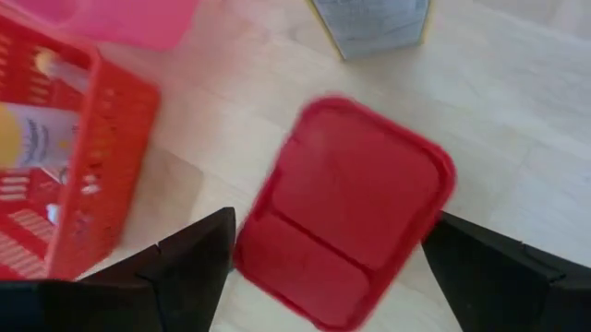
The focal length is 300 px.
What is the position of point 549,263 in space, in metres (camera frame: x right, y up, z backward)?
(0.055, -0.021, -0.064)

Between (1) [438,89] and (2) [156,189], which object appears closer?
(1) [438,89]

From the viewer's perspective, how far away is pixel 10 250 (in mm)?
192

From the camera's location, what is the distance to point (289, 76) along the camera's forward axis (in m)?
0.172

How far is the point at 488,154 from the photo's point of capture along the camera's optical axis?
145 millimetres

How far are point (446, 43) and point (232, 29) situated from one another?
12.0 cm

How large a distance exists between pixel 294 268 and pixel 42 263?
0.635 ft

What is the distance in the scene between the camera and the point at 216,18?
7.17 inches

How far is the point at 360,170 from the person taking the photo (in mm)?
86

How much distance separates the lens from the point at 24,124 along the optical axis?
0.148 metres

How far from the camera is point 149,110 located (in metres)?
0.187

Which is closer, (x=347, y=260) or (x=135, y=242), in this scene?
(x=347, y=260)

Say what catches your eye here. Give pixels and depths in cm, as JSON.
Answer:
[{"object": "orange basket", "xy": [88, 147], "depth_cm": 15.2}, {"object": "red tin", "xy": [343, 211], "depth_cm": 8.8}]

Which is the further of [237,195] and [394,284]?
[237,195]

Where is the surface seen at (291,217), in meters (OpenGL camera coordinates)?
(-0.002, -0.015, -0.092)

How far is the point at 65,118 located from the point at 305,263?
0.551ft

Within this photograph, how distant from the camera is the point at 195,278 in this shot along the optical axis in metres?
0.074

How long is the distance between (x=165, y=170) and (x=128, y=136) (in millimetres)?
33
